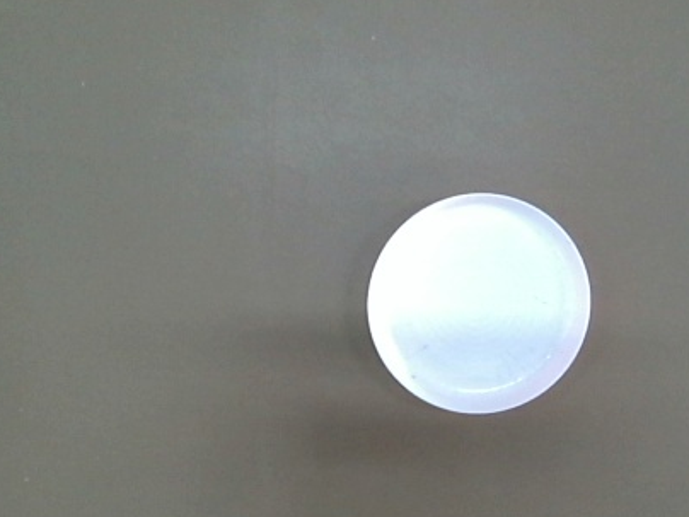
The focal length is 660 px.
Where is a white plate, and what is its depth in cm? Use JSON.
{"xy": [478, 296], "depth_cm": 55.8}
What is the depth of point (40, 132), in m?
0.543
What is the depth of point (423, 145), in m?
0.545
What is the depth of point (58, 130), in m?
0.543
